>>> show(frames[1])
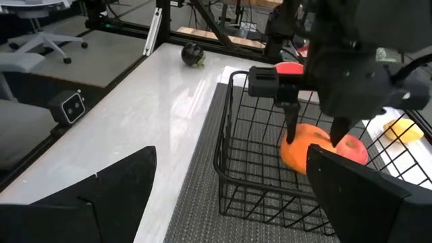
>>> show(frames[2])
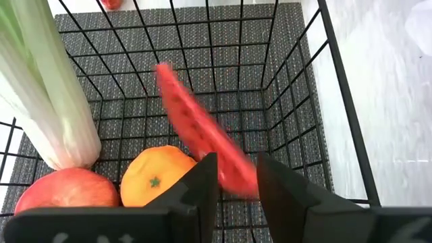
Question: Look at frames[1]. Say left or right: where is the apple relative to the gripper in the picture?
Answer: Right

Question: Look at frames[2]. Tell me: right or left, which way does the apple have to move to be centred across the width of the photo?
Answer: Right

